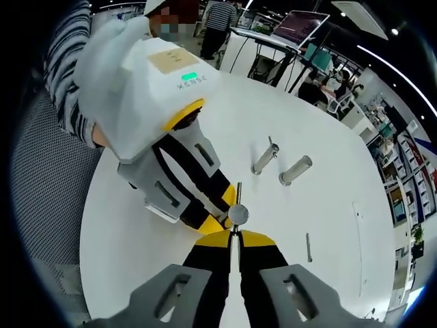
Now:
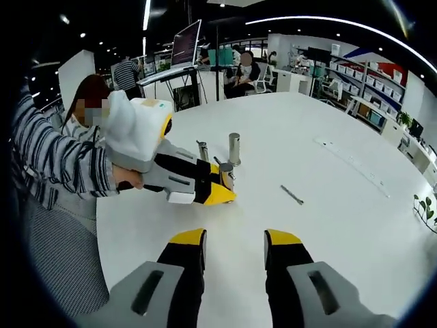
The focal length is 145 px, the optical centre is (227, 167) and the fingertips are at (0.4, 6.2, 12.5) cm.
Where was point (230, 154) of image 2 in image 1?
[289, 171]
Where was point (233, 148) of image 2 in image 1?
[296, 170]
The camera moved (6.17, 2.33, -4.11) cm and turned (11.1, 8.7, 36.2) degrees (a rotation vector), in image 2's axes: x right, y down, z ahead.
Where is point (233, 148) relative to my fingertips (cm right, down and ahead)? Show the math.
In image 1: (296, 170)
Lens distortion: too large to triangulate
Depth ≈ 26.1 cm
Right of the camera = (x − centre x) × depth ÷ focal length = (233 − 227) × 26.1 ÷ 145 = 1.1 cm
Down from the camera = (y − centre y) × depth ÷ focal length = (148 − 167) × 26.1 ÷ 145 = -3.4 cm
Offset = (right, down, depth) − fingertips = (1.1, -3.4, 26.1) − (0.4, 6.2, 12.5) = (0.7, -9.6, 13.6) cm
Between the fingers? no
